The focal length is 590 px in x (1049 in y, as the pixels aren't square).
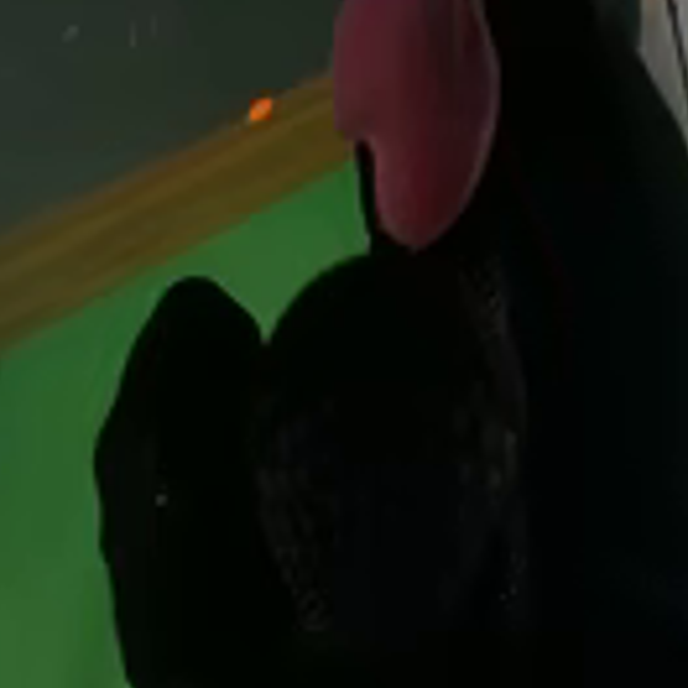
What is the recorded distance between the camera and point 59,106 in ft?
0.78

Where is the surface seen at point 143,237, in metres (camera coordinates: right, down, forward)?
(-0.116, -0.035, 0.364)

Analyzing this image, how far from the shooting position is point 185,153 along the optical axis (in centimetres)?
31.0

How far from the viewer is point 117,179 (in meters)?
0.30

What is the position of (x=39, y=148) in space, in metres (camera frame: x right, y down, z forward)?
(-0.119, -0.043, 0.251)

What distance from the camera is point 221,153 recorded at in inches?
12.89

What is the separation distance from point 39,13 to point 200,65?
6.9cm

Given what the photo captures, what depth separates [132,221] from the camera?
342 millimetres

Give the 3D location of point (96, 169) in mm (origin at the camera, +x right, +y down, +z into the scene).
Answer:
(-110, -44, 283)

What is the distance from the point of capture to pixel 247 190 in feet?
1.25

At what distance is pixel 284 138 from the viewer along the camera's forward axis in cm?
34.9

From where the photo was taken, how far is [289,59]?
11.24 inches

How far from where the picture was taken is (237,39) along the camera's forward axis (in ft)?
0.83
